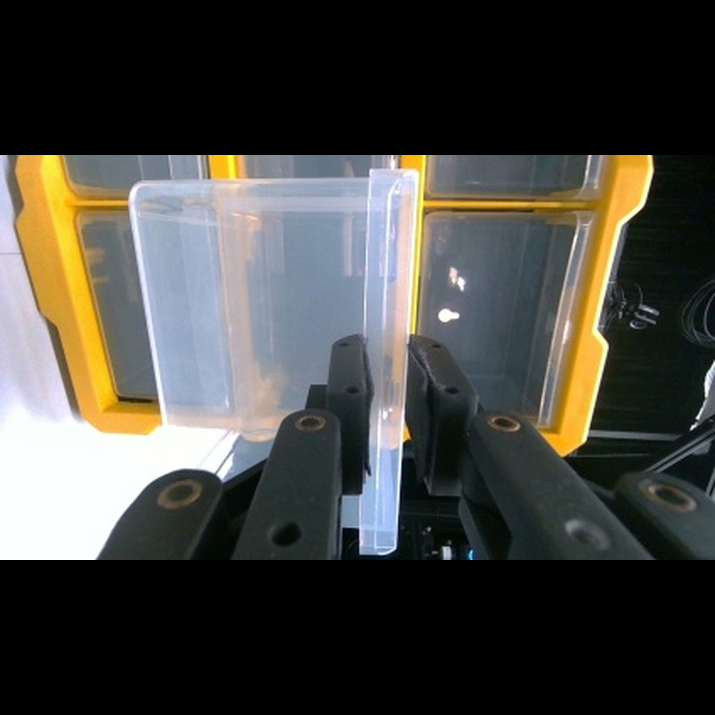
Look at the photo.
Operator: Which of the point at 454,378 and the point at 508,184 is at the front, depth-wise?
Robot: the point at 454,378
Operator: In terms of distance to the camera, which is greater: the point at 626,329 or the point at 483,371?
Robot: the point at 626,329
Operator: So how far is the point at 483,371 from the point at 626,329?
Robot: 162.4 centimeters
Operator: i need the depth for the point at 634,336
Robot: 147.9 centimeters
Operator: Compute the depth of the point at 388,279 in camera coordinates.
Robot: 9.4 centimeters
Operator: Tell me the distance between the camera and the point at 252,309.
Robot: 17.0 centimeters
